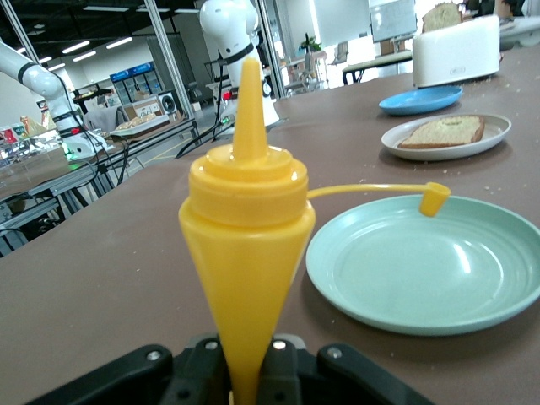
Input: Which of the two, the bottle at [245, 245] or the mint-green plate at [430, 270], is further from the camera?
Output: The mint-green plate
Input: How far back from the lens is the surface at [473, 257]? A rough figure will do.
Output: About 29 cm
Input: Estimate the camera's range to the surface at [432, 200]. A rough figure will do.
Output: About 33 cm
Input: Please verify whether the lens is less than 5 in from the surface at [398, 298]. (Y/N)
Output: N
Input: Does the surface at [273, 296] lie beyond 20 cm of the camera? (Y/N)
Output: N
